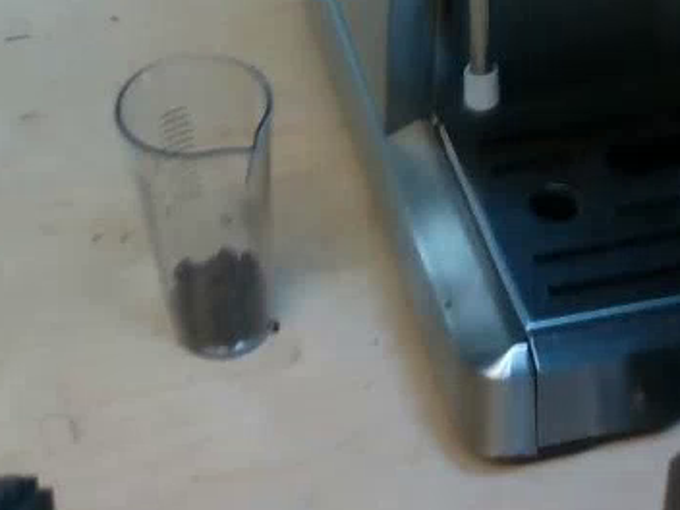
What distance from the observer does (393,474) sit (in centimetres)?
42.2

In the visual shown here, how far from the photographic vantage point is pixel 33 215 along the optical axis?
51.3 cm

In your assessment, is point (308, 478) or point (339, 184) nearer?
point (308, 478)

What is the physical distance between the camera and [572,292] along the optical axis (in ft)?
1.330

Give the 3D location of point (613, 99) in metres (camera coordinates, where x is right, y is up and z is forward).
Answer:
(0.109, 0.062, 0.473)

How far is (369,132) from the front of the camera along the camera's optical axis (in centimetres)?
48.6

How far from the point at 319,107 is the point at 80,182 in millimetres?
118

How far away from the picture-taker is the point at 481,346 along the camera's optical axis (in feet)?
1.296

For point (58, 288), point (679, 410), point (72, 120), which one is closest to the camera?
point (679, 410)

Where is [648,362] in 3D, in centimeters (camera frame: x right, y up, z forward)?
(10.4, -3.6, 39.7)

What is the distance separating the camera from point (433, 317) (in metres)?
0.420

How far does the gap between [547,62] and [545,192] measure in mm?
55

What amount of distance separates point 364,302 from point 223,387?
6.9 cm

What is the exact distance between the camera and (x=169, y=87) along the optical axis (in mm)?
411

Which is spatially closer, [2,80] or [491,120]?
[491,120]

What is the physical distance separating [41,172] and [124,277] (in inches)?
3.07

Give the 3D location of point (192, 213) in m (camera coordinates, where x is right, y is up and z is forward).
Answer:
(-0.050, 0.014, 0.393)

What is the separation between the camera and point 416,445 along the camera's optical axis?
0.431 m

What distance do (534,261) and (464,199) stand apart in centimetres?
4.0

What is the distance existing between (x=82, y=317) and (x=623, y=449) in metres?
0.218

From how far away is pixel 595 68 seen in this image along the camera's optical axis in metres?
0.469

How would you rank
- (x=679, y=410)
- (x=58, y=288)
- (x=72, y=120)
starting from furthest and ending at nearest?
(x=72, y=120)
(x=58, y=288)
(x=679, y=410)

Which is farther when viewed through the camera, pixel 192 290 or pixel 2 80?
pixel 2 80
